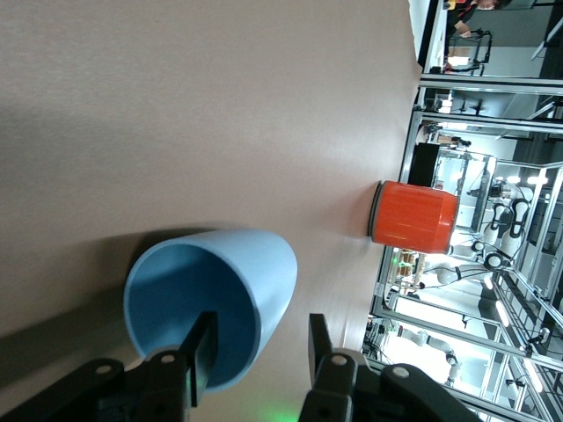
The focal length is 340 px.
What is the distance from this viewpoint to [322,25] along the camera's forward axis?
0.352 m

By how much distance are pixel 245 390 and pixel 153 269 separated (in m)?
0.234

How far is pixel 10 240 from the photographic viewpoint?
0.122 m

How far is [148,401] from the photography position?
0.297ft

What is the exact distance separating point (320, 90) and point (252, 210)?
0.588 feet

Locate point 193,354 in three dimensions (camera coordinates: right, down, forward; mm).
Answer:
(-34, 52, 125)

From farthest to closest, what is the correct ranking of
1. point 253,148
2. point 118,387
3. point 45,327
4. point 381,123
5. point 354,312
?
point 354,312
point 381,123
point 253,148
point 45,327
point 118,387

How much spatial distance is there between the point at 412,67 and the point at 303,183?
91.4cm

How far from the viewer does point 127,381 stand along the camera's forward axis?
0.112 meters

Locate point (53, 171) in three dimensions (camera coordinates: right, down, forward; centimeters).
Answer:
(-8.9, -1.7, 13.1)

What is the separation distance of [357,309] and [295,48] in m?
0.911

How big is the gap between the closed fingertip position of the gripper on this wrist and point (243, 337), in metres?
0.034

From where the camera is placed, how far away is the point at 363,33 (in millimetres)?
505

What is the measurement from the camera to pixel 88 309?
158 mm

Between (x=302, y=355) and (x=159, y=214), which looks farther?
(x=302, y=355)

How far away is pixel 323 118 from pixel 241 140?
19.0 cm

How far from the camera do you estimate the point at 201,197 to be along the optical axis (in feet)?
0.725

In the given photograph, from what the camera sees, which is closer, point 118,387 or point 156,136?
point 118,387

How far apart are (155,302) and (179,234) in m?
0.043

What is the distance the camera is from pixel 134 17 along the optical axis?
150 mm

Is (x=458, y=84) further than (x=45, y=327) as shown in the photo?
Yes

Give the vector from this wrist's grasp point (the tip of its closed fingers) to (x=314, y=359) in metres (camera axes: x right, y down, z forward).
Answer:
(0.022, -0.007, -0.035)

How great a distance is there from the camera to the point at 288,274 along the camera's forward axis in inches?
8.74

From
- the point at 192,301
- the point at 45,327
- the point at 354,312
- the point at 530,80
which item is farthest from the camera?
the point at 530,80

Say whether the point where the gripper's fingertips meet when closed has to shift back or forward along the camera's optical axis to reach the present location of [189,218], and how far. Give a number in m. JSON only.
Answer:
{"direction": "forward", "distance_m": 0.050}

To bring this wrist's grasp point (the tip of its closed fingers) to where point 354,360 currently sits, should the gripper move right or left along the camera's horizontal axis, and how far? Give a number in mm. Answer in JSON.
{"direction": "right", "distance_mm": 35}

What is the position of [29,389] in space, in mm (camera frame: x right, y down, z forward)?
(-105, 72, 139)
